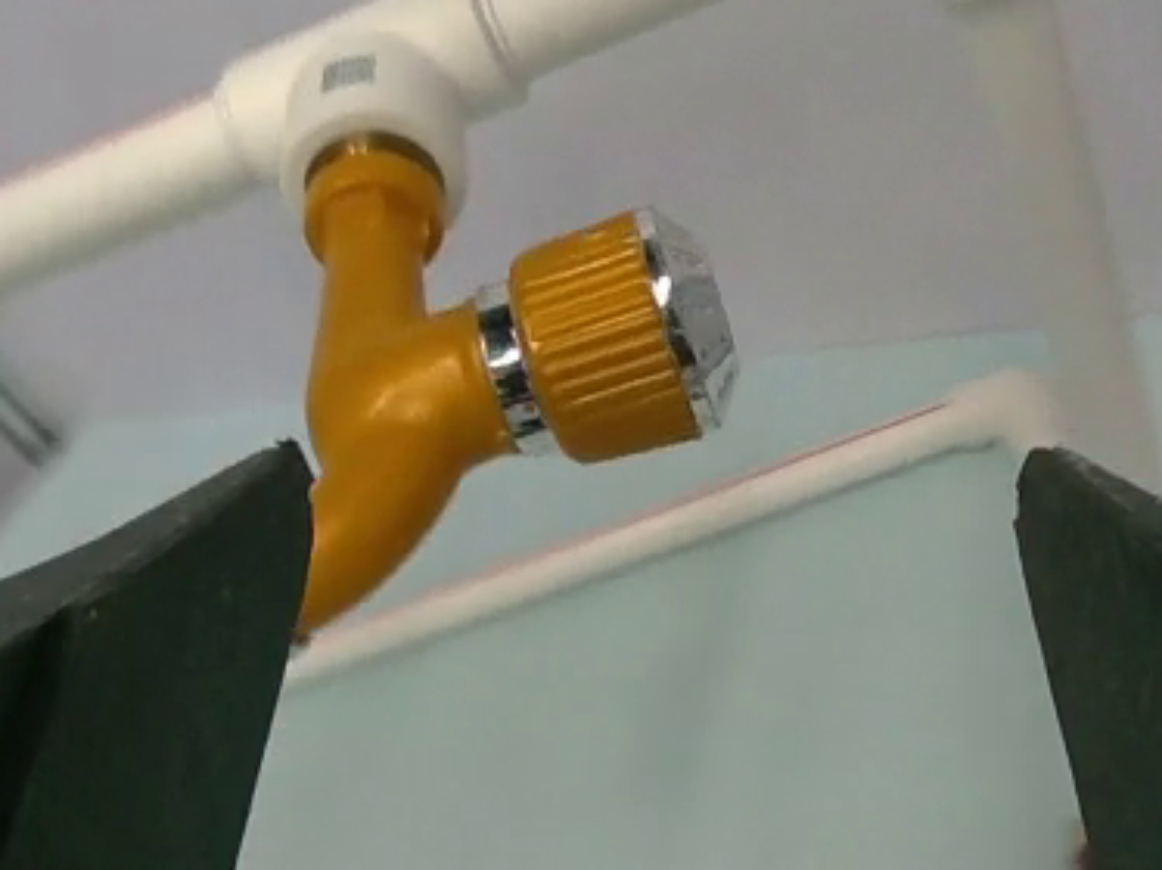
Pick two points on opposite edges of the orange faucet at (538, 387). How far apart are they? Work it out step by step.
Physical size ≈ 7.3 cm
Edges: (309, 384), (728, 391)
Apparent size = √((728 - 309)² + (391 - 384)²) = 419 px
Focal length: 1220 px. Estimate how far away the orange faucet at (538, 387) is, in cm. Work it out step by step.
Distance = focal length × physical size / apparent size = 1220 × 7.3 / 419 = 21.3 cm
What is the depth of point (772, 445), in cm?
69.1
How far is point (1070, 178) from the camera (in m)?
0.314
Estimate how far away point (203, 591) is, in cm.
11.5
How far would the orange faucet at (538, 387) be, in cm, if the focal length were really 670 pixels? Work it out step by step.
Distance = focal length × physical size / apparent size = 670 × 7.3 / 419 = 11.7 cm
